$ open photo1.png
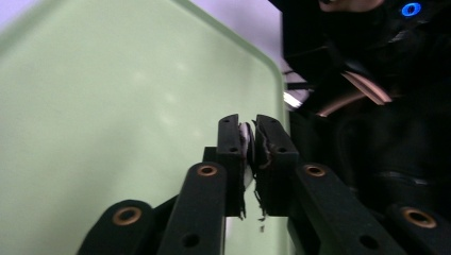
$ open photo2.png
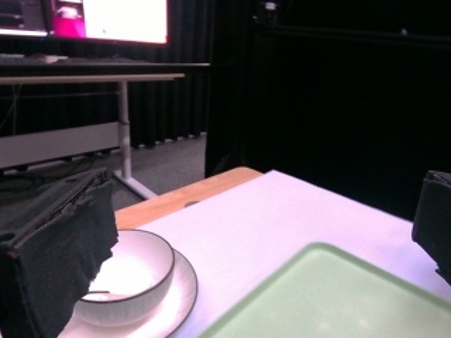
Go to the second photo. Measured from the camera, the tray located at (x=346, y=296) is 393 mm away.
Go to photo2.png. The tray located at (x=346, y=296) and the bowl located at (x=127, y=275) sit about 276 mm from each other.
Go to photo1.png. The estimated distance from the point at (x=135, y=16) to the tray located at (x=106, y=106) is 118 mm.
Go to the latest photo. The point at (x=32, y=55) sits 1551 mm from the camera.
